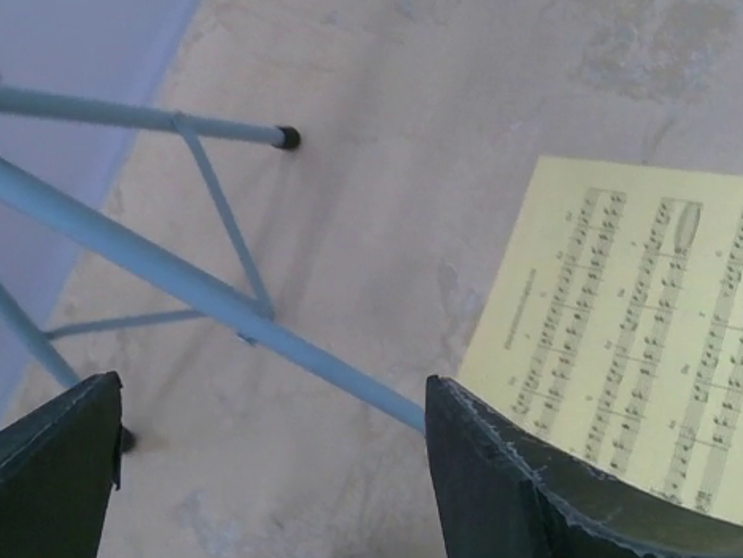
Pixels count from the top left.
Prompt: whats the distance gripper tips -> the yellow music sheet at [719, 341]
No need to be exact. Use a full sentence.
Response: From the end effector fingertips to the yellow music sheet it is 303 millimetres.

